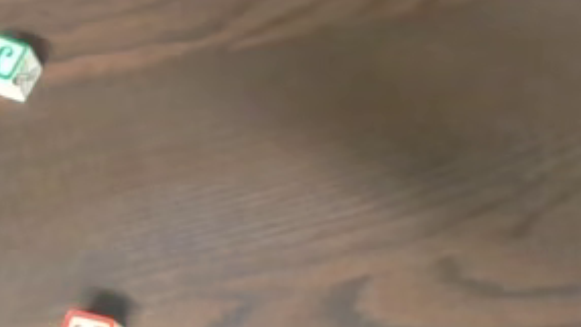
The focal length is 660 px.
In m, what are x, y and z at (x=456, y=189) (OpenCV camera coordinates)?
(0.109, 0.019, 0.447)

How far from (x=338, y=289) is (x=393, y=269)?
0.04m

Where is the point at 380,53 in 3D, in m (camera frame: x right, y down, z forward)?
(0.063, -0.076, 0.481)

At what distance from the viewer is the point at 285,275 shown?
1.379ft

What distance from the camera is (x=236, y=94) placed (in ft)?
1.52

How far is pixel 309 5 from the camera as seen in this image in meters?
0.49

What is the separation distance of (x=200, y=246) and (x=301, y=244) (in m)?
0.07

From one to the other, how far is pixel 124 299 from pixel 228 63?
180mm

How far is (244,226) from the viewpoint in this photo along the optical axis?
1.413ft

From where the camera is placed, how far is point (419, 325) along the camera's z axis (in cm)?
41.3

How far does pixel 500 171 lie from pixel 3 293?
0.34 meters

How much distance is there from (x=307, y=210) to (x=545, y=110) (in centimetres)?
17.9

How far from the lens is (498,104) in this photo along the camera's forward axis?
0.47 metres

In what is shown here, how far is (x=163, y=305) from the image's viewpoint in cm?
40.9

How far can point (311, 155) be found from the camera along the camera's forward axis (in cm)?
45.1

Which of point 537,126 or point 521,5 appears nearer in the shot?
point 537,126

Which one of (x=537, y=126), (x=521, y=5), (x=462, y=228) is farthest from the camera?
(x=521, y=5)

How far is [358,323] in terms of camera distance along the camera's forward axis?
412mm

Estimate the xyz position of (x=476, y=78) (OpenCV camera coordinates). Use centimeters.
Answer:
(12.8, -5.8, 47.8)

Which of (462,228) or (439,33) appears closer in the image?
(462,228)

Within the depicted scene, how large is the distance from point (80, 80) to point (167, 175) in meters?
0.10

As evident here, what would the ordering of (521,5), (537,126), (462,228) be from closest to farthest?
(462,228)
(537,126)
(521,5)
